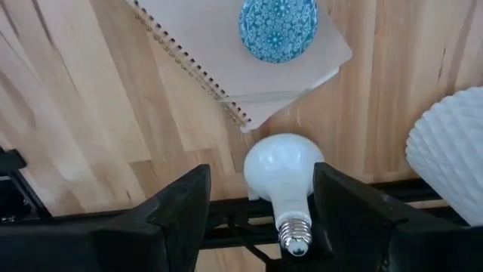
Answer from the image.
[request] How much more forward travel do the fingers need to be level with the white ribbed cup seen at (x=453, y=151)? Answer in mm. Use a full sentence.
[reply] In the pointing direction, the distance still to close between the jaws and the white ribbed cup seen at (x=453, y=151) is 109 millimetres.
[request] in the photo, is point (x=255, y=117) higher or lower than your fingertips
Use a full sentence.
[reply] In the photo, point (x=255, y=117) appears higher than the fingertips.
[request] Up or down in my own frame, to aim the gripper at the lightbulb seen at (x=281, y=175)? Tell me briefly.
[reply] The gripper should go down.
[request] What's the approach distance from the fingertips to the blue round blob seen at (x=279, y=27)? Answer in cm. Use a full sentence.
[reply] Along the gripper's pointing direction, the blue round blob seen at (x=279, y=27) lies ahead of the fingertips by 10.5 centimetres.
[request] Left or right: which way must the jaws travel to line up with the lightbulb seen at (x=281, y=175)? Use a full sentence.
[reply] With respect to the fingers, the lightbulb seen at (x=281, y=175) is located on the right.
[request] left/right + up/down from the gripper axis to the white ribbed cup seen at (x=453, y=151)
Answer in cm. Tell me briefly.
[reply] It's 18.6 centimetres to the right and 3.7 centimetres down.
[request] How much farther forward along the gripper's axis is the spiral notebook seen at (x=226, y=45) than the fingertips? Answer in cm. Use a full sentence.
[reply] The forward offset of the spiral notebook seen at (x=226, y=45) from the gripper's fingertips along the approach axis is 15.4 centimetres.
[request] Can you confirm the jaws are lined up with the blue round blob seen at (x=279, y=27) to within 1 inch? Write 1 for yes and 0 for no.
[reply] 0
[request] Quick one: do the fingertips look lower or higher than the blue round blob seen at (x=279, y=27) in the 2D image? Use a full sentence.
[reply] The fingertips are lower in the 2D image.
